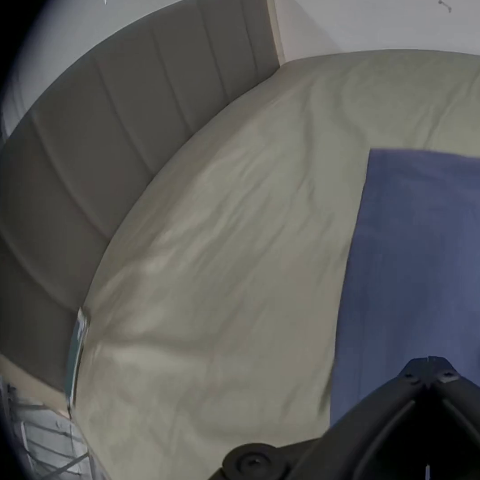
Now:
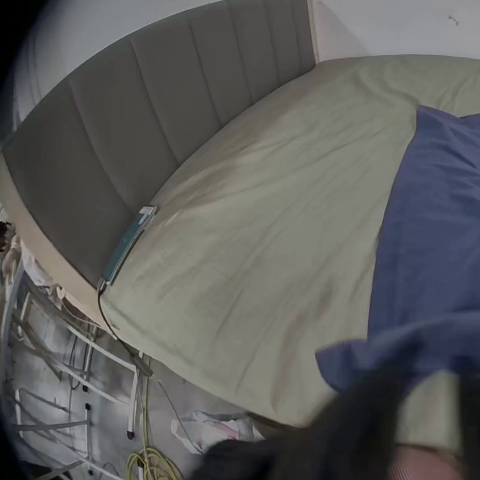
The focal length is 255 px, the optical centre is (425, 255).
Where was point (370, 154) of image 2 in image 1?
[275, 294]
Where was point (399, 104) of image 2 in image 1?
[347, 147]
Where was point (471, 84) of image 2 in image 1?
[462, 100]
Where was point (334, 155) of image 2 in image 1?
[231, 290]
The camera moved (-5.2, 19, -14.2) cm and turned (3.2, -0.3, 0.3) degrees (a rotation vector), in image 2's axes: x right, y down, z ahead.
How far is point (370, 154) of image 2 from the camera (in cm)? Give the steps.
Same point in image 1: (275, 294)
Lens distortion: too large to triangulate
Estimated depth ≈ 33.8 cm
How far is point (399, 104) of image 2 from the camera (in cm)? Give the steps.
Same point in image 1: (347, 147)
Lens distortion: too large to triangulate
Estimated depth ≈ 45.8 cm
